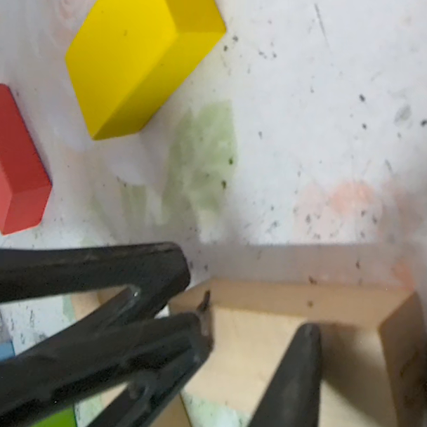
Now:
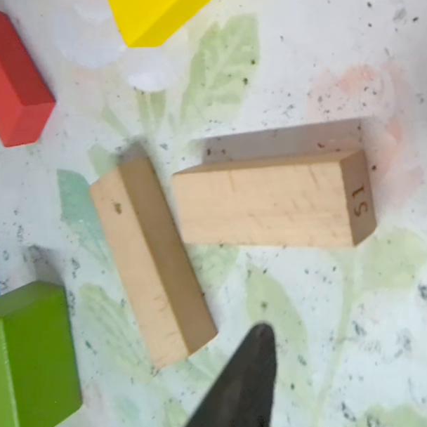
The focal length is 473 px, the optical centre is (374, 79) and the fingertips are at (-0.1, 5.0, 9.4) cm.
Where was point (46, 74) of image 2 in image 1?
[42, 153]
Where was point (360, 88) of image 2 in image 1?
[356, 212]
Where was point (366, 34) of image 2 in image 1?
[360, 138]
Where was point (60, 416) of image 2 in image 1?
out of view
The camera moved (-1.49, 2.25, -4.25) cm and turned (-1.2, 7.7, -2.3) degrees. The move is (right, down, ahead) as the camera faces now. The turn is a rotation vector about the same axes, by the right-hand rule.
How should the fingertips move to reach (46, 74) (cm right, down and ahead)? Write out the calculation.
Same point in image 1: (42, 153)
Lens distortion: small
Without the rotation = (42, 153) rotated by (1.2, -7.7, 2.3) degrees = (-65, 135)
Shift in x = -65 - 46 = -111 px
Pixels from centre = -65 - 374 = -439 px
Depth = (focal length · move right - pixels from centre · move ahead) / shift = (473 · (-1.49) - (-439) · (-4.25)) / (-111) = (-704.77 - 1865.75) / (-111) = -2570.52 / (-111) = 23.2 cm
Right of the camera = (x - centre x) · depth / focal length = (46 - 374) · 23.2 / 473 = -16.1 cm
Down from the camera = (y - centre y) · depth / focal length = (74 - 79) · 23.2 / 473 = -0.2 cm
Offset = (right, down, depth) - fingertips = (-16.1, -0.2, 23.2) - (-0.1, 5.0, 9.4) = (-16.0, -5.2, 13.8) cm
Is that point where the fingertips would close? no
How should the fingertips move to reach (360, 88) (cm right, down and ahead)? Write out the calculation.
Same point in image 1: (356, 212)
Lens distortion: small
Without the rotation = (356, 212) rotated by (1.2, -7.7, 2.3) degrees = (287, 201)
Shift in y = 201 - 88 = 113 px
Pixels from centre = 201 - 79 = 122 px
Depth = (focal length · move down - pixels from centre · move ahead) / shift = (473 · 2.25 - 122 · (-4.25)) / 113 = (1064.25 - (-518.5)) / 113 = 1582.75 / 113 = 14.0 cm
Right of the camera = (x - centre x) · depth / focal length = (360 - 374) · 14.0 / 473 = -0.4 cm
Down from the camera = (y - centre y) · depth / focal length = (88 - 79) · 14.0 / 473 = 0.3 cm
Offset = (right, down, depth) - fingertips = (-0.4, 0.3, 14.0) - (-0.1, 5.0, 9.4) = (-0.3, -4.7, 4.6) cm
Is that point where the fingertips would close? no
